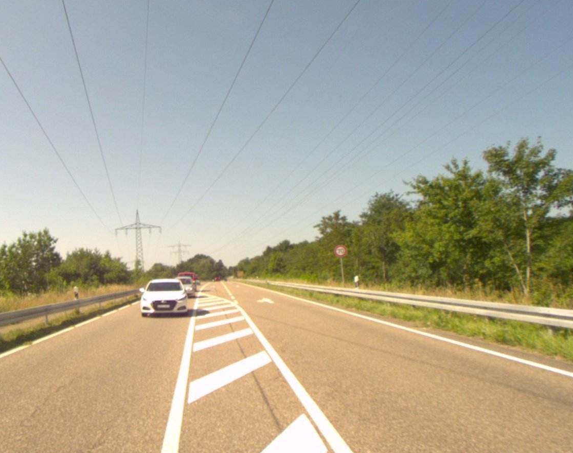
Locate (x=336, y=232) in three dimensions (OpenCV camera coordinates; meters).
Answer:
(5.25, 1.03, 61.52)

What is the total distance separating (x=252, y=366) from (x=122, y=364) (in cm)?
245

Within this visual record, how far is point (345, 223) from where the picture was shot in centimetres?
5956

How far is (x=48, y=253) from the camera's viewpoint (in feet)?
148

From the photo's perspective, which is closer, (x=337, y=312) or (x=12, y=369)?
(x=12, y=369)

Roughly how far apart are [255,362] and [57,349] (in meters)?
4.83

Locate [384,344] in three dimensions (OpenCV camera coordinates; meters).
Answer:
(2.02, 2.65, 11.08)

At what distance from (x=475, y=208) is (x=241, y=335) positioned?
42.3ft

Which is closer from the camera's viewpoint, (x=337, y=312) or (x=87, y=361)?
(x=87, y=361)

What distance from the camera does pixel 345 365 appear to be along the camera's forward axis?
27.6ft

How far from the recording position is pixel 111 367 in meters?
7.84

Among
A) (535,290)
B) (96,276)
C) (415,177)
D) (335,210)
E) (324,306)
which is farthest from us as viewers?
(335,210)

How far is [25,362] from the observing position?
819 cm

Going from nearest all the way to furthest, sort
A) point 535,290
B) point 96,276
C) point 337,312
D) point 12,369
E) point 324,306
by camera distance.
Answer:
point 12,369 → point 535,290 → point 337,312 → point 324,306 → point 96,276

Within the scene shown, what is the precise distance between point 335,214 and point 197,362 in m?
51.6

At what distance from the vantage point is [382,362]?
880 cm

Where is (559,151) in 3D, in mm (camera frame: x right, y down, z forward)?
(9597, -2596, 21147)

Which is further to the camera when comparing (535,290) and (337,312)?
(337,312)

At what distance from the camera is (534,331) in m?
10.0

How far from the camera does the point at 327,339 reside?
11.6m

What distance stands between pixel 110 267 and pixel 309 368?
47713 mm

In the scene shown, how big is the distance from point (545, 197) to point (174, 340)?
15241 mm

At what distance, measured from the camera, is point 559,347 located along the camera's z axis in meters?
9.22
